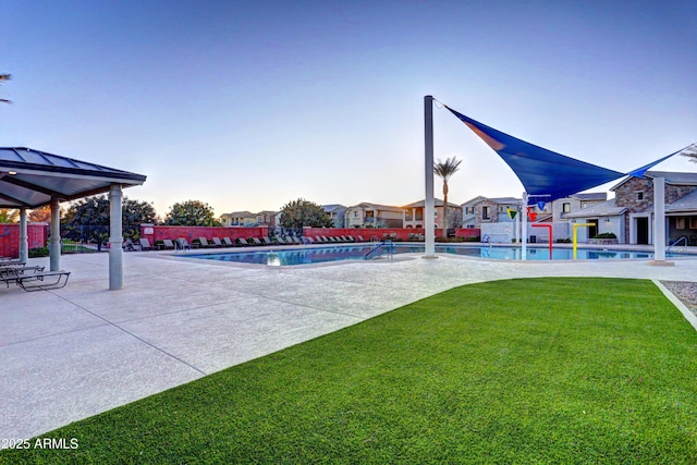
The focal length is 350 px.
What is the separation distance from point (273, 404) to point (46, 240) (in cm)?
2539

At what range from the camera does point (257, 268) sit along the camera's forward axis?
464 inches

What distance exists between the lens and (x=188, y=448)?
209 centimetres

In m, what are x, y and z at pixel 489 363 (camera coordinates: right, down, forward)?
(1.35, 1.25, 3.31)

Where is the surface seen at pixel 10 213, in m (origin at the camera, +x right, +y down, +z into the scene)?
(-41.44, -2.27, 42.47)

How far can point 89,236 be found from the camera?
24.8 meters

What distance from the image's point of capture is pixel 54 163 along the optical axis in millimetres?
7004

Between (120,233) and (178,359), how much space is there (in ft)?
19.4

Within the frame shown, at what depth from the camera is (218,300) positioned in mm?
6637

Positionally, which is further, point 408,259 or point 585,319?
point 408,259

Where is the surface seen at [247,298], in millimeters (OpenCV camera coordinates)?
(-1954, 1289, 6723)

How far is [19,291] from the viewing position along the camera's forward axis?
7832mm

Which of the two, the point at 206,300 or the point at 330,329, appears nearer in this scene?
the point at 330,329

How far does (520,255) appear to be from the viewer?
21.3m

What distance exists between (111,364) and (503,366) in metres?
3.83

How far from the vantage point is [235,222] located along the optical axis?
67188 millimetres

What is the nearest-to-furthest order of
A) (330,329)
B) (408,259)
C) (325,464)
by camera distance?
1. (325,464)
2. (330,329)
3. (408,259)

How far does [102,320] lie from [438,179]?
38.0 m

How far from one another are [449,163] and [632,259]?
2532 cm

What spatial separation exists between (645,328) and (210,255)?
19.9 metres

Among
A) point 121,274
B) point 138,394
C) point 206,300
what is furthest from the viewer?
point 121,274

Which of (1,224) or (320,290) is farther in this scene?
(1,224)

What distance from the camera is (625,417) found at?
2.35 meters
